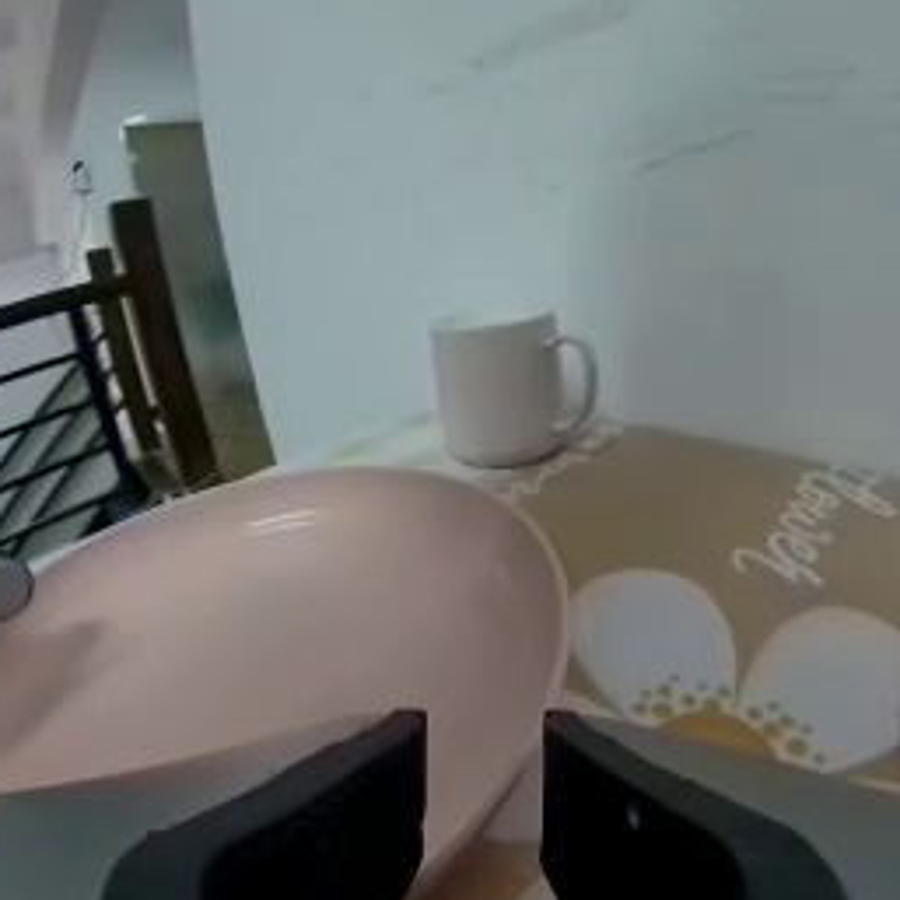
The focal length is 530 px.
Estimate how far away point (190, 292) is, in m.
3.874
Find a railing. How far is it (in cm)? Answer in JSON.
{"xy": [117, 351], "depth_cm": 266.2}
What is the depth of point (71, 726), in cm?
15.6
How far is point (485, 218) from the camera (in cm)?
41.3
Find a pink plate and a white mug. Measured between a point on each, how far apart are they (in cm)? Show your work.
Pink plate: at (351, 593), depth ≈ 22.4 cm
White mug: at (499, 376), depth ≈ 31.2 cm
Difference in the image plane ≈ 12.7 cm
Depth difference = 31.2 - 22.4 = 8.8 cm
Distance = sqrt(difference in the image plane^2 + depth difference^2) = sqrt(12.7^2 + 8.8^2) = 15.5 cm
